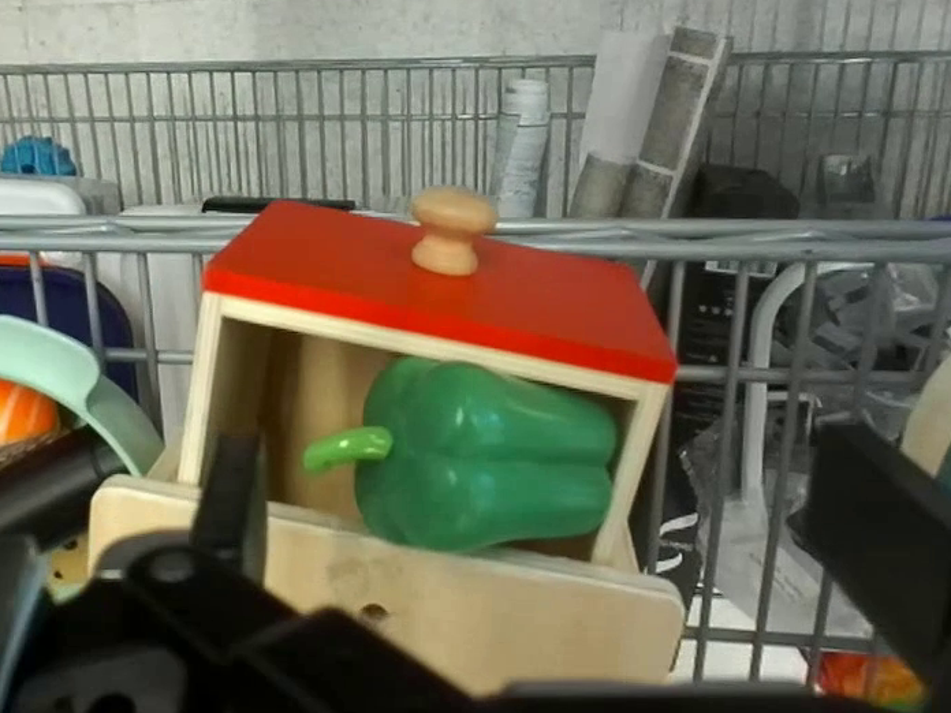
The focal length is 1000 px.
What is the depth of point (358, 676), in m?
0.089
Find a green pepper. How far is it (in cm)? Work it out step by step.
Location: (481, 450)
Opposite edges: (325, 438), (609, 479)
Span in the image = √((609 − 325)² + (479 − 438)²) = 287 px
Actual span ≈ 6.6 cm
Depth = focal length × actual span ÷ span in the image = 1000 × 6.6 ÷ 287 = 23.0 cm
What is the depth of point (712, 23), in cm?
93.1
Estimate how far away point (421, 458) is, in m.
0.215
